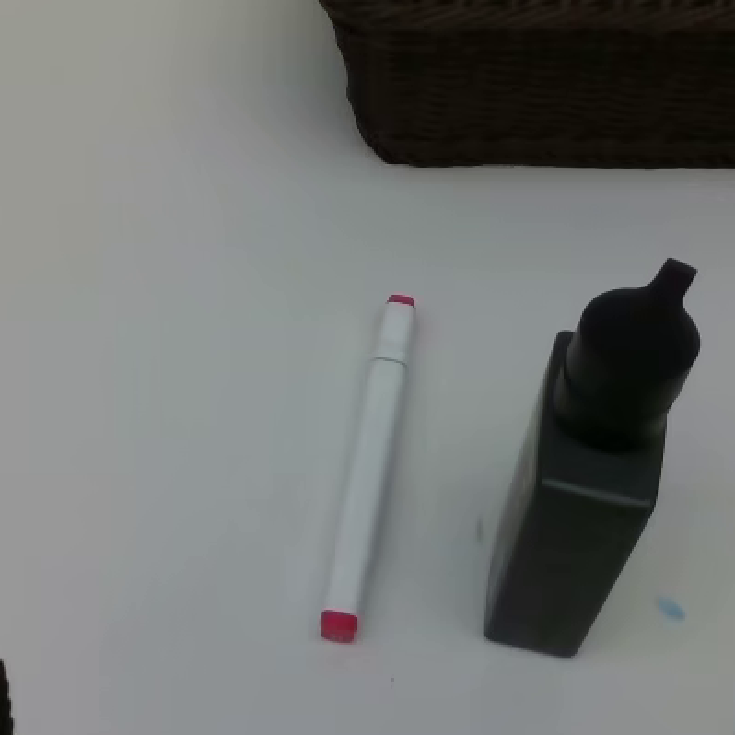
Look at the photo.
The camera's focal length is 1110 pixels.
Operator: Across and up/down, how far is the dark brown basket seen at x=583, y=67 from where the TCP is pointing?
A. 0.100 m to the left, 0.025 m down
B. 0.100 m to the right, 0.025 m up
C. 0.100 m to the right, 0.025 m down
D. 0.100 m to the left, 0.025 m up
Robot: B
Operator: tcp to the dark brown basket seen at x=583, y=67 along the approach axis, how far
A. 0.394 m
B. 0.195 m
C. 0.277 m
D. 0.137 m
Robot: A
